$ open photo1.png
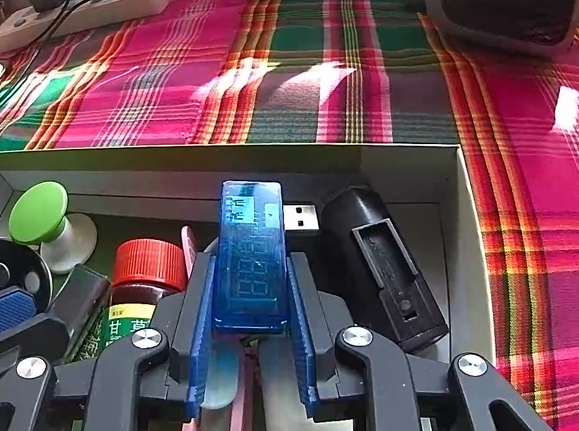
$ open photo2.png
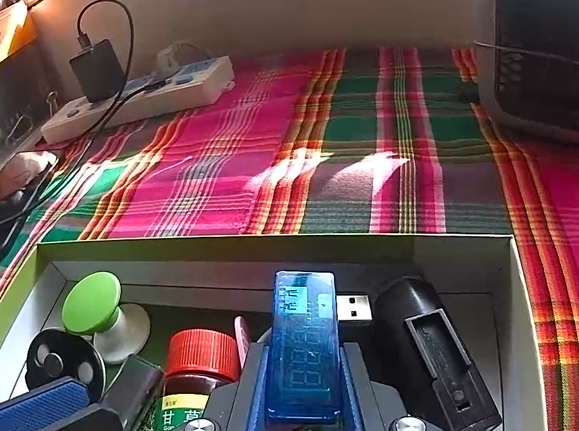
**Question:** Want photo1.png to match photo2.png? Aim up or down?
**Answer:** up

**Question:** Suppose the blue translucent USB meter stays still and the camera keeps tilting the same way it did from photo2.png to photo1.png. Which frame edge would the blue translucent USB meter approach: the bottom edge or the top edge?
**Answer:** the top edge

